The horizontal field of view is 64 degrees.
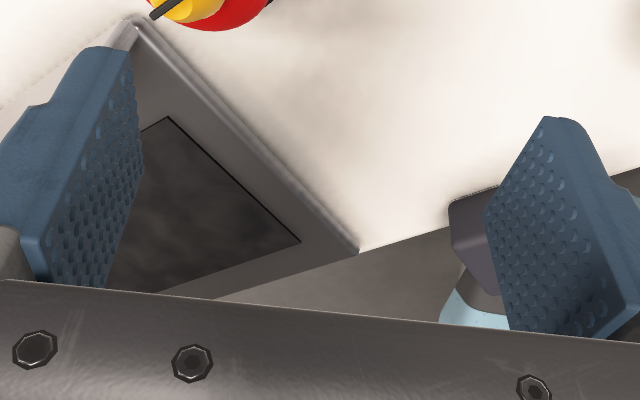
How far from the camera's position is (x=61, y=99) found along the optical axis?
0.097 meters

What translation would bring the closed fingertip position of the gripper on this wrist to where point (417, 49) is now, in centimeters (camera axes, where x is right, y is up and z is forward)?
(6.5, 9.0, 22.6)

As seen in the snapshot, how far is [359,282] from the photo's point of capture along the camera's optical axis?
1883mm

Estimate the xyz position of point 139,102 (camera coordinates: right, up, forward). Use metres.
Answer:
(-0.139, 0.075, 0.397)

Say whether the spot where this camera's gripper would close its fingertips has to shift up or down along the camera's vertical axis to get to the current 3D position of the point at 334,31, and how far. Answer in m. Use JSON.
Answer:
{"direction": "up", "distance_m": 0.101}

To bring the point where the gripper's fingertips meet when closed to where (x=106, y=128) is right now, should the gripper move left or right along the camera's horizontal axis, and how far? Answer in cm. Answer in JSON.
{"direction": "left", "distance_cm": 4.5}

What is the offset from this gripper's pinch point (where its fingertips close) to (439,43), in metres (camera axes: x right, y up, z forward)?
(0.079, 0.093, 0.221)

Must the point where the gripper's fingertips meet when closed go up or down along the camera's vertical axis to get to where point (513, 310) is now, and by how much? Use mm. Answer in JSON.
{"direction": "down", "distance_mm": 41}

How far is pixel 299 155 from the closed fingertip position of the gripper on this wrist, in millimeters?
314

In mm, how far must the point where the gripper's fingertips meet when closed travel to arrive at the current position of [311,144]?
303

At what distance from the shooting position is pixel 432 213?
0.481m

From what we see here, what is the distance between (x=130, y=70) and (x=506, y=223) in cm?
9.8

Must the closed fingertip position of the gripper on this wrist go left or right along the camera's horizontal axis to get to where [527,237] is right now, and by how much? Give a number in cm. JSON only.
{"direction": "right", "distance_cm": 4.6}

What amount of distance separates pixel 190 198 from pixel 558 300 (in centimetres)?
40.3

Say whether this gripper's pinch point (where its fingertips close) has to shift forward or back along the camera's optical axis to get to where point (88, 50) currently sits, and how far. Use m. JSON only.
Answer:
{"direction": "back", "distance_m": 0.023}

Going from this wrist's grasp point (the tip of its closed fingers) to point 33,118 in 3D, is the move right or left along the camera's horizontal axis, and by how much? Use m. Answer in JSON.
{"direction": "left", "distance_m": 0.054}

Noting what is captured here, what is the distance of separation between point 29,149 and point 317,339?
0.193 ft

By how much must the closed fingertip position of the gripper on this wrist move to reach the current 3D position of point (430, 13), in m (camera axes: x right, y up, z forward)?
(0.069, 0.108, 0.206)

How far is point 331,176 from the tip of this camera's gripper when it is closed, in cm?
32.8

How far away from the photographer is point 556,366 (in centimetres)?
6.9
